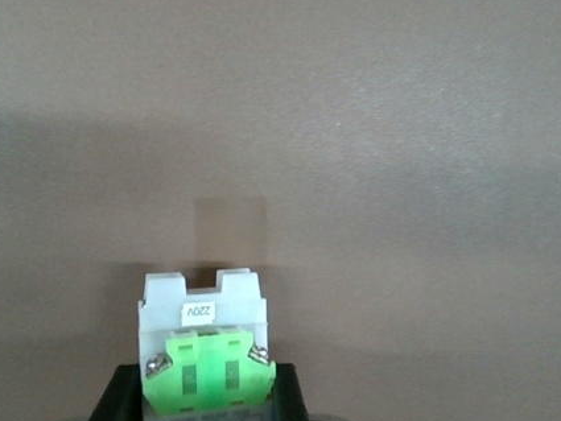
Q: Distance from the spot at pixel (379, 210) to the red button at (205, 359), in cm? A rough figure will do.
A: Approximately 8 cm
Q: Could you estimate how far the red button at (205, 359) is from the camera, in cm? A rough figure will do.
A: Approximately 14 cm
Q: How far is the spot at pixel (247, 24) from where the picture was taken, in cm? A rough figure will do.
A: Approximately 16 cm
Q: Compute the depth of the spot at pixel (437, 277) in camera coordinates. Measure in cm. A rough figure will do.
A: Approximately 18 cm
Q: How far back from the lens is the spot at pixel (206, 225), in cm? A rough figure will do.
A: Approximately 16 cm
